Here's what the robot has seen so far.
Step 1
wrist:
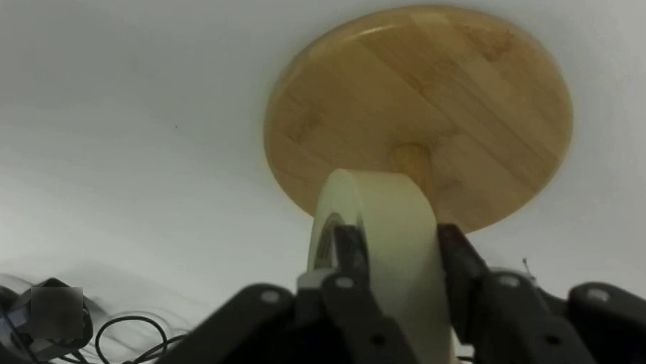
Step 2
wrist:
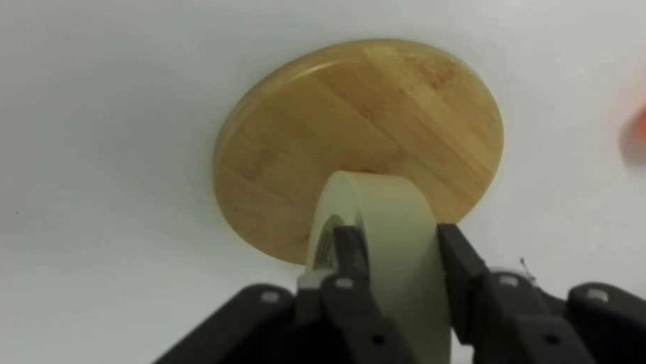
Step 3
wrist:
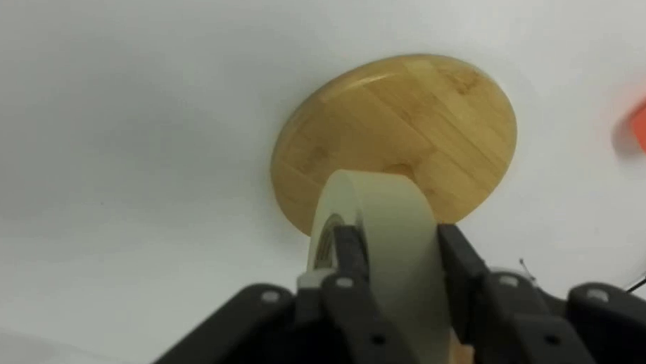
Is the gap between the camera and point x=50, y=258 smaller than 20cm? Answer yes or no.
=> no
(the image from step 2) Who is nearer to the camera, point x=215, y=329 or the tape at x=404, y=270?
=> point x=215, y=329
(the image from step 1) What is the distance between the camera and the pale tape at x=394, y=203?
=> about 17.8cm
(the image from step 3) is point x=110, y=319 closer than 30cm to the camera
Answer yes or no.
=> no
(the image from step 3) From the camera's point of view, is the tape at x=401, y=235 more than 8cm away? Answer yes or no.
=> yes
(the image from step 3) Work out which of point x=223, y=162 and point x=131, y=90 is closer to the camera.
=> point x=131, y=90
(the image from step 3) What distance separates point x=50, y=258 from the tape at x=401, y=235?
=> about 29.8cm
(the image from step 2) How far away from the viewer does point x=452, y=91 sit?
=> about 24.7cm
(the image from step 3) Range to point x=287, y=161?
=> about 31.8cm
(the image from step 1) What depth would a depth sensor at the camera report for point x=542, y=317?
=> about 10.7cm
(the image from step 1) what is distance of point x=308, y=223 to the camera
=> about 36.0cm
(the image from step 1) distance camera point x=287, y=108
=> about 26.5cm
